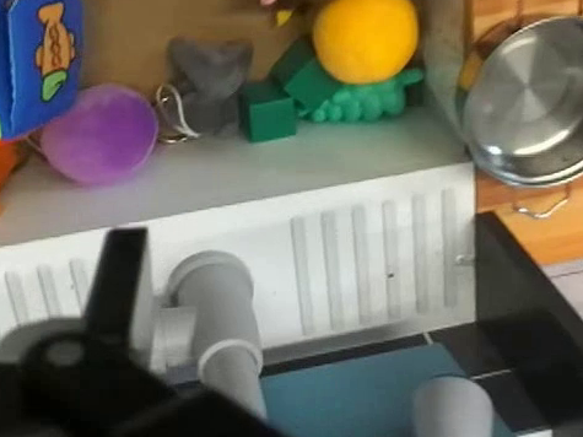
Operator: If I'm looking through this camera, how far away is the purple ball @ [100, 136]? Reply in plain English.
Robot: It's about 52.4 centimeters away.
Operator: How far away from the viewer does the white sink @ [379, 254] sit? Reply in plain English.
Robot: I'd estimate 53.7 centimeters.
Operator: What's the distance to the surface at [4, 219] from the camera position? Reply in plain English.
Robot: Roughly 51.2 centimeters.
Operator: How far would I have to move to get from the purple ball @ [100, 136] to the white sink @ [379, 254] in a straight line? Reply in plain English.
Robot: Around 17.9 centimeters, point to point.
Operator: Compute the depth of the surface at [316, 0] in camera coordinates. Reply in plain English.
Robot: Estimated at 51.7 centimeters.
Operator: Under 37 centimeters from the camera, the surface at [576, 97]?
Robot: No
